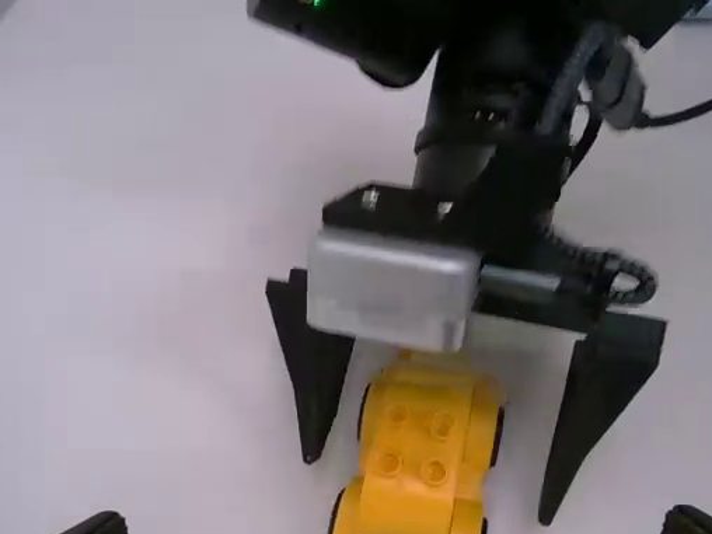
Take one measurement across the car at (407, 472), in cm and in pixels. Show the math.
Actual size ≈ 4.9 cm
Opposite edges: (359, 460), (482, 492)
Apparent size = √((482 - 359)² + (492 - 460)²) = 127 px
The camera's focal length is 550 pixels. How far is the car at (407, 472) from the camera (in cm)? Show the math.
Distance = focal length × actual size / apparent size = 550 × 4.9 / 127 = 21.2 cm
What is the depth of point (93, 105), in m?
0.375
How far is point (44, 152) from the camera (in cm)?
35.7
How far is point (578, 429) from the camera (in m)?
0.192
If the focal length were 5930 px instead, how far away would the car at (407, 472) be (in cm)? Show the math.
Distance = focal length × actual size / apparent size = 5930 × 4.9 / 127 = 228.8 cm
